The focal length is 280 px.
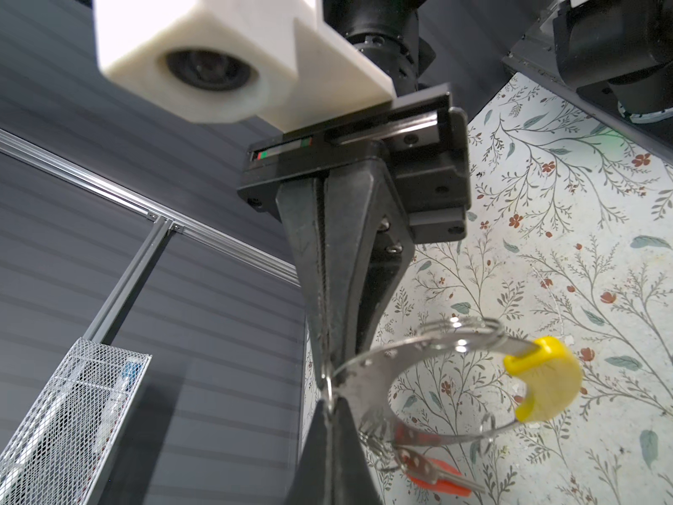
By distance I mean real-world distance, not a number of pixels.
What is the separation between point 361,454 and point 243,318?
740 mm

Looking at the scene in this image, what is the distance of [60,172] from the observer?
0.657 meters

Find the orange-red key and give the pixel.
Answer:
(440, 483)

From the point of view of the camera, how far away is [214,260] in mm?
804

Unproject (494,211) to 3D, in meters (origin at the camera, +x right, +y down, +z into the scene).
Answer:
(0.241, -0.058, 0.437)

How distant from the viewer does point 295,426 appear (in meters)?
0.680

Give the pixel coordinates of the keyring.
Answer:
[396, 353]

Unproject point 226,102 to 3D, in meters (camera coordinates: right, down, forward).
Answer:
(-0.032, -0.041, 0.082)

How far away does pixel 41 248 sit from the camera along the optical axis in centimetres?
56.3

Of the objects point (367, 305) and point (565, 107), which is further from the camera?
point (565, 107)

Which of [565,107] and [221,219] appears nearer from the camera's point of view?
[565,107]

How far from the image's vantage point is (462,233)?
139 millimetres

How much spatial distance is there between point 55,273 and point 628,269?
891 millimetres

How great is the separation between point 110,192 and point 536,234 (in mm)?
898

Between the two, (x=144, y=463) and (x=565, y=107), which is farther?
(x=144, y=463)

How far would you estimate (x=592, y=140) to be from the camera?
0.358 m

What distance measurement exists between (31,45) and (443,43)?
2.529 feet

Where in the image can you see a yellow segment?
(546, 375)

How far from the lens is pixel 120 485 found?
451 millimetres

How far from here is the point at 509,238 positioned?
0.399 meters
